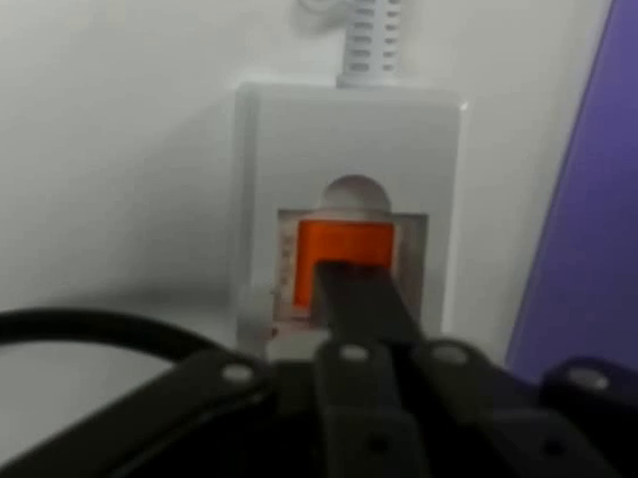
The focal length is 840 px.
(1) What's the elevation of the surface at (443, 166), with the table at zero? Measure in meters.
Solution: approx. 0.029 m
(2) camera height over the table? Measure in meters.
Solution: approx. 0.221 m
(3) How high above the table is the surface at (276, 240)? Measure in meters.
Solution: approx. 0.025 m
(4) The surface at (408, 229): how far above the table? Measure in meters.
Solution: approx. 0.028 m
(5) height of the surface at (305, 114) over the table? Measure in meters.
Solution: approx. 0.027 m
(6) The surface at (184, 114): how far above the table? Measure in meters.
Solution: approx. 0.000 m
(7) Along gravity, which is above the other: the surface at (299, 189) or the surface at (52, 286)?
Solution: the surface at (299, 189)
